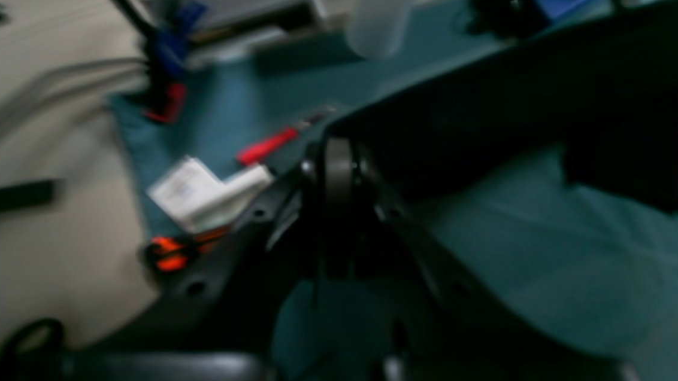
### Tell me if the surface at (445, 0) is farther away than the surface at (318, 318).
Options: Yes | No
Yes

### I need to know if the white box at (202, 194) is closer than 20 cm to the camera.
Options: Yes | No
No

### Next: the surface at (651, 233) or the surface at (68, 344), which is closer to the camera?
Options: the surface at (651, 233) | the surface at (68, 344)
the surface at (68, 344)

